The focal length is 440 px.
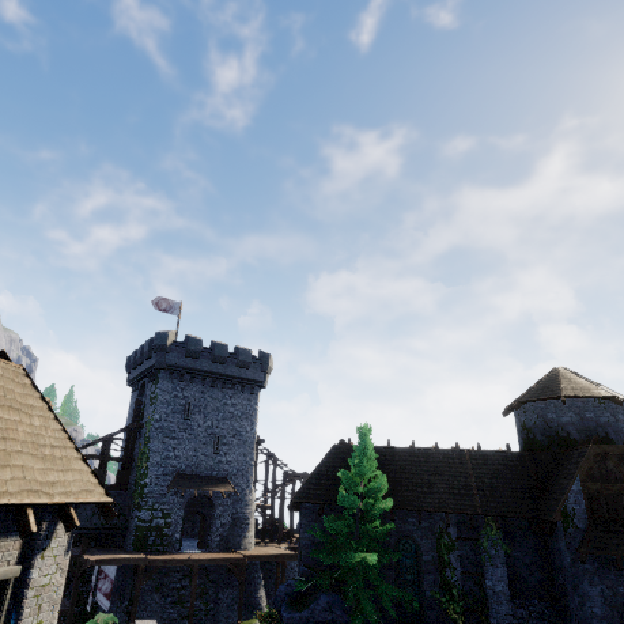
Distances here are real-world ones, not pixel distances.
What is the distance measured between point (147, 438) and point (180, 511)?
6.35 metres

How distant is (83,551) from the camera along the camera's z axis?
28.3 meters

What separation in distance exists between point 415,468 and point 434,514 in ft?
8.33

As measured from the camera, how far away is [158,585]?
102 ft

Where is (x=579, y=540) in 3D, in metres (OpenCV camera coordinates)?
(10.96, 9.56, 19.22)

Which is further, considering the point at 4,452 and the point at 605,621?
the point at 605,621

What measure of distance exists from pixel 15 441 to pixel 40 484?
3.70ft

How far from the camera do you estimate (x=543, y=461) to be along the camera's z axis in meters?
23.9

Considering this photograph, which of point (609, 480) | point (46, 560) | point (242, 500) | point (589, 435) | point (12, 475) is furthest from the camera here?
point (242, 500)

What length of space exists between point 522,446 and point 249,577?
78.0 ft

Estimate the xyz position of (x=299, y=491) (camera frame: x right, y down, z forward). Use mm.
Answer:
(-826, 10043, 24160)

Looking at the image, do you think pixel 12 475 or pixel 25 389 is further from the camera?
pixel 25 389

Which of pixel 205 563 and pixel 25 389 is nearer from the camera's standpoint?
pixel 25 389

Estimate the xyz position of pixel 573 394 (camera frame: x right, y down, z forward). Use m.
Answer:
(13.52, 4.46, 24.28)

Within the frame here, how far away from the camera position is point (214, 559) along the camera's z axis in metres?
31.8

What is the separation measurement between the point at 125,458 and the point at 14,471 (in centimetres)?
3037

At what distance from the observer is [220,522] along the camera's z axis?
35.7 metres

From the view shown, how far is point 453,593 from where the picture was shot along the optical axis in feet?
70.2

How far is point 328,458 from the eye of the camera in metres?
25.8

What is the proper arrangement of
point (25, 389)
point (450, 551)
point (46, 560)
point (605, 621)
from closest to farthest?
point (46, 560)
point (25, 389)
point (605, 621)
point (450, 551)

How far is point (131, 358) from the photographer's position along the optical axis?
4285cm

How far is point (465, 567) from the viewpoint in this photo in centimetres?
2196

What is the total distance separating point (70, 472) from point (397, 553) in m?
16.5
